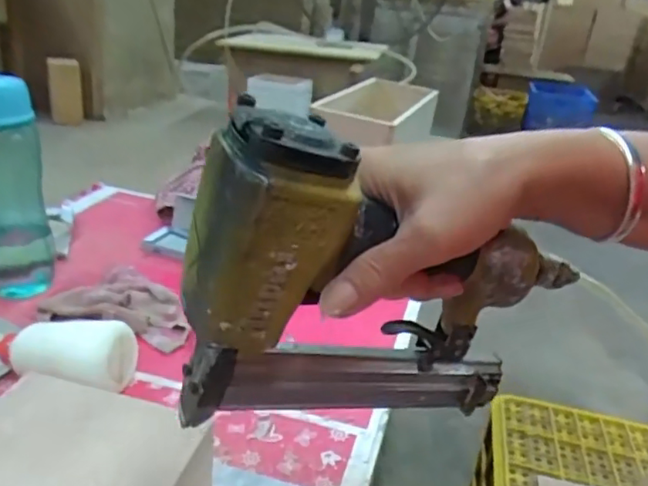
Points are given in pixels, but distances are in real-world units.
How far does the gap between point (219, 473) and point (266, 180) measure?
287mm

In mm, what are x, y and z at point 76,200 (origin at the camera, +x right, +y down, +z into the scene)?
(-392, -68, 933)

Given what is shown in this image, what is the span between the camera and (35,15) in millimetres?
1191

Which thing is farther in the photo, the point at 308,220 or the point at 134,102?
the point at 134,102

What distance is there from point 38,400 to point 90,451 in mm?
61

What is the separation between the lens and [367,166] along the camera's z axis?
28.6 cm

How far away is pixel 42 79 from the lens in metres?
1.29

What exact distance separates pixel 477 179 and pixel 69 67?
1209 mm

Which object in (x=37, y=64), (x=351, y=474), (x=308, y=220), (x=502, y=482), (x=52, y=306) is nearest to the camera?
(x=308, y=220)

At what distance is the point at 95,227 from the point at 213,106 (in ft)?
2.58

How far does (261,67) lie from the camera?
134.2 cm

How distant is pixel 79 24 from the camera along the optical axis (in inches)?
49.24

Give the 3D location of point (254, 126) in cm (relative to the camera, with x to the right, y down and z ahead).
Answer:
(-2.7, -4.6, 23.2)

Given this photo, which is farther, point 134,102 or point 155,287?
point 134,102

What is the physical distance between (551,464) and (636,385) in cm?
97.0

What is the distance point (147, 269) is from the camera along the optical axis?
0.75 meters

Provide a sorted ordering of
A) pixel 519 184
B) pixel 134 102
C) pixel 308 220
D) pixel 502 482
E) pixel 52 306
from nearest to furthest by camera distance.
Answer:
pixel 308 220 → pixel 519 184 → pixel 52 306 → pixel 502 482 → pixel 134 102

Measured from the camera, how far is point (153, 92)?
4.779 ft

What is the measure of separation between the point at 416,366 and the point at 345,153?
169 millimetres

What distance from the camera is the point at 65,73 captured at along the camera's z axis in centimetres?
126.1

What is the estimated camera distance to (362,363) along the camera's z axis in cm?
34.1

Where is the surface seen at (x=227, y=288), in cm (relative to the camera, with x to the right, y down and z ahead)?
(-4.1, 1.9, 24.9)
